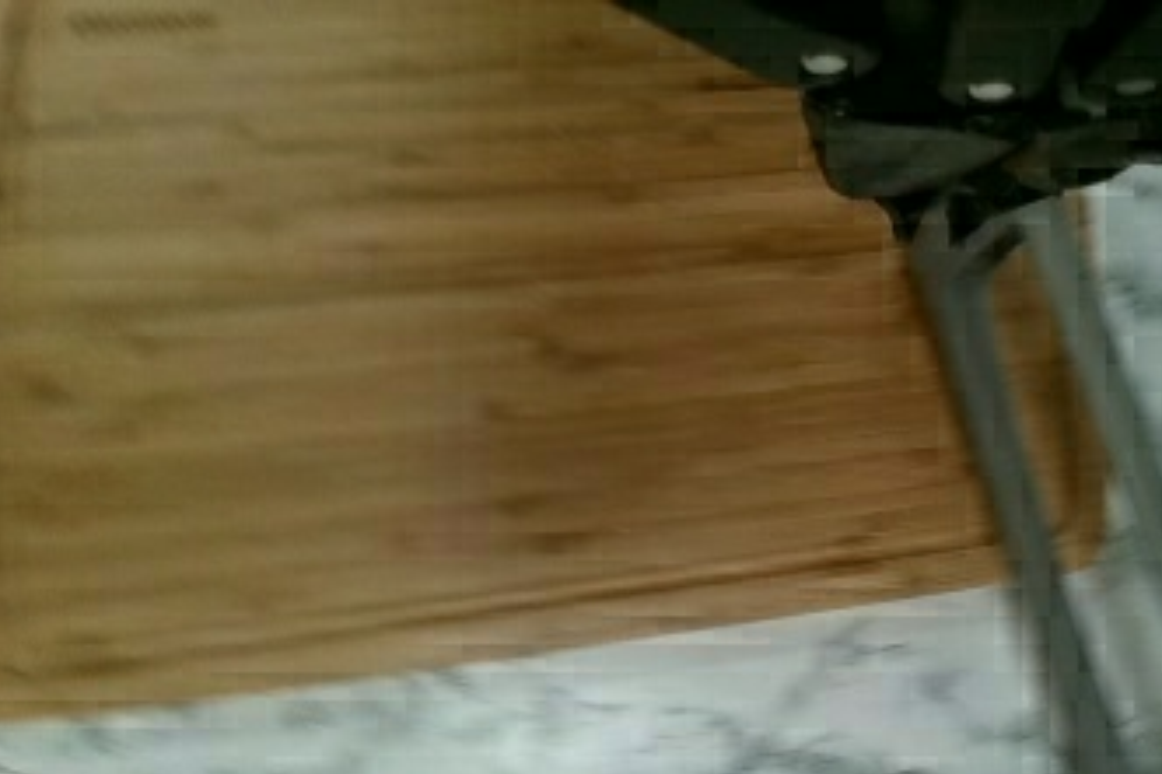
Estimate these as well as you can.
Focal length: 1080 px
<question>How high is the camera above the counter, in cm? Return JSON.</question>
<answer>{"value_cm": 39.9}</answer>
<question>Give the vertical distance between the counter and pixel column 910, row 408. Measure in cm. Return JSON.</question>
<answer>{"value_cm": 1.5}</answer>
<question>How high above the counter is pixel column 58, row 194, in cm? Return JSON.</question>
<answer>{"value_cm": 0.0}</answer>
